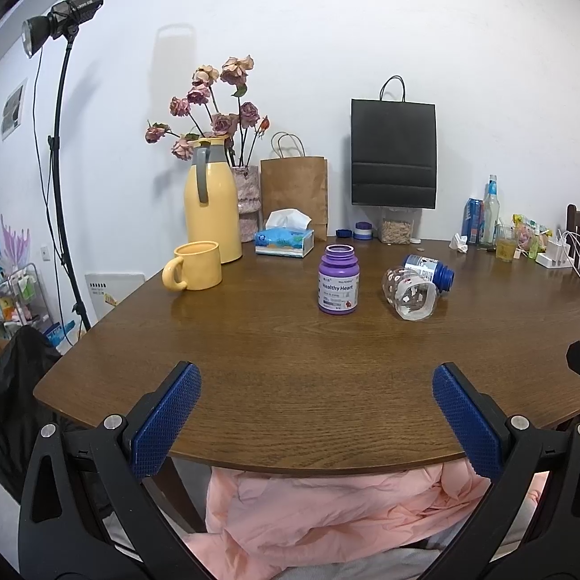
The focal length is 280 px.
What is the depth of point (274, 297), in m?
0.480
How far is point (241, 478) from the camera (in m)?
0.205
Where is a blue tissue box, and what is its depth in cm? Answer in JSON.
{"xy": [289, 242], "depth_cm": 67.0}
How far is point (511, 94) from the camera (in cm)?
64.9
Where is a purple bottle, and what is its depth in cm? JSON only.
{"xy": [338, 272], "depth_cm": 39.5}
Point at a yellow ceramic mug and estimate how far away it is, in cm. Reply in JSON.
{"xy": [197, 260], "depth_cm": 48.1}
